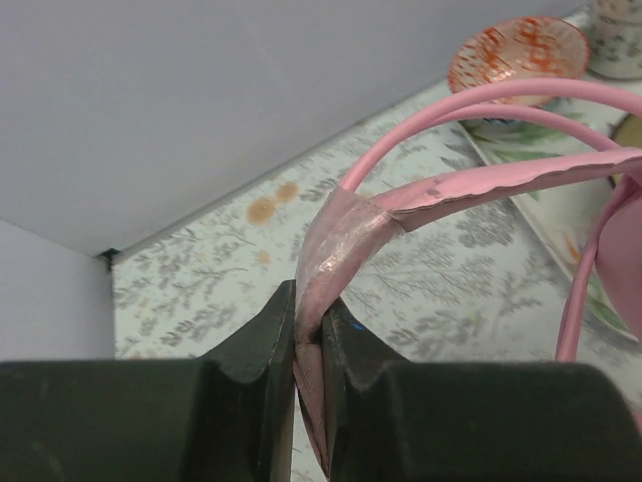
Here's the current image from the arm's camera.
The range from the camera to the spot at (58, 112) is forty centimetres.
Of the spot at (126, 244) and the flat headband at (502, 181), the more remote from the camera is the spot at (126, 244).
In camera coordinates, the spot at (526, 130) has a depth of thirty-nine centimetres.
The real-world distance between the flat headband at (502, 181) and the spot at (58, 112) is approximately forty-four centimetres.
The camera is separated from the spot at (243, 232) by forty-nine centimetres.
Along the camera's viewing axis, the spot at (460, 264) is thirty-seven centimetres out.
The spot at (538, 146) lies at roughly thirty-eight centimetres from the camera.
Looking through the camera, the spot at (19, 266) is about forty-seven centimetres away.
